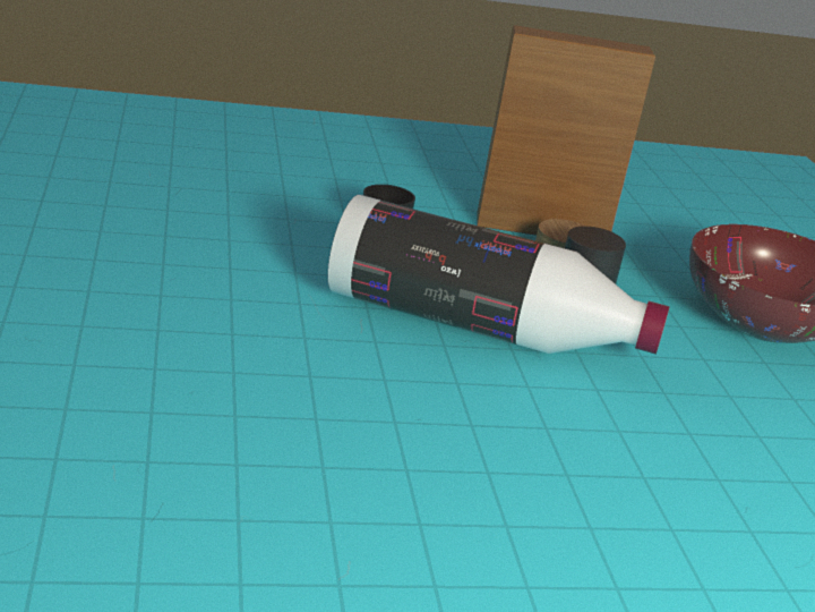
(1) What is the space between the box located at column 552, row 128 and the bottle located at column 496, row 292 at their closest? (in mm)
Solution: 123 millimetres
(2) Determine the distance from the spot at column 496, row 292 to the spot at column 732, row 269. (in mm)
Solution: 230 millimetres
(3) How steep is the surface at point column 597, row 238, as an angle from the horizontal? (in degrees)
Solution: 0°
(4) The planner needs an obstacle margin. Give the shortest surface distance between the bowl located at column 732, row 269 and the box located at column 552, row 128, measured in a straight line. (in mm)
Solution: 75 millimetres
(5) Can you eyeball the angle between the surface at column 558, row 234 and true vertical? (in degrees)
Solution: 89°
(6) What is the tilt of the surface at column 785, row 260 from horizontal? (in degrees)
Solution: 64°
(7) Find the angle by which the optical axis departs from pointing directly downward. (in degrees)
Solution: 63°
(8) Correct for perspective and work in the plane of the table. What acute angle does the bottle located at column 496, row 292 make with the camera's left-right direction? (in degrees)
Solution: 18°
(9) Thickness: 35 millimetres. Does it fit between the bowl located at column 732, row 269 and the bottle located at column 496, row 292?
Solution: yes
